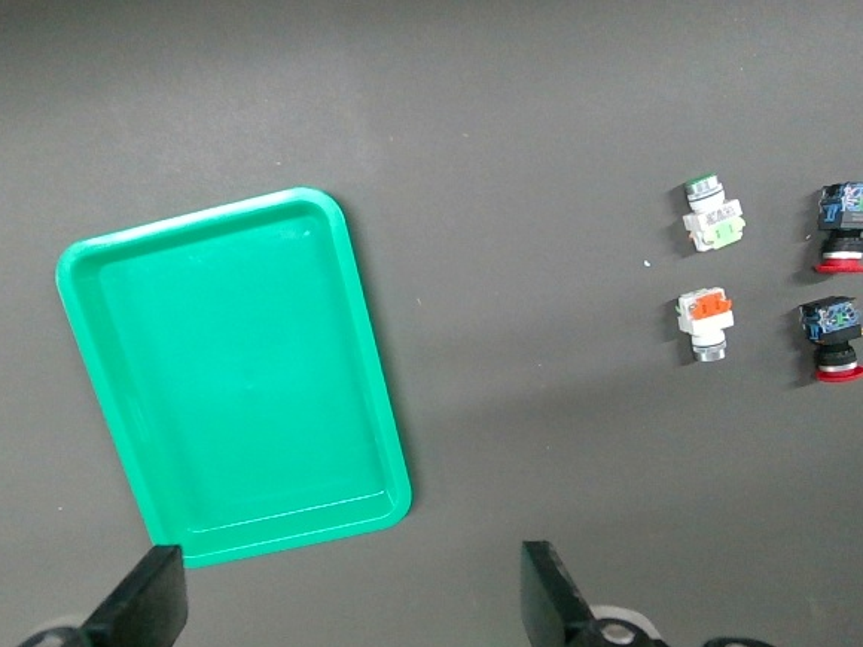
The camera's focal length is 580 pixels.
The end effector points straight at the green tray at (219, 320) after shifting 15.3 centimetres left and 6.9 centimetres up.
Moving straight along its axis, the tool tip reaches the level of the green tray after 38.7 centimetres.
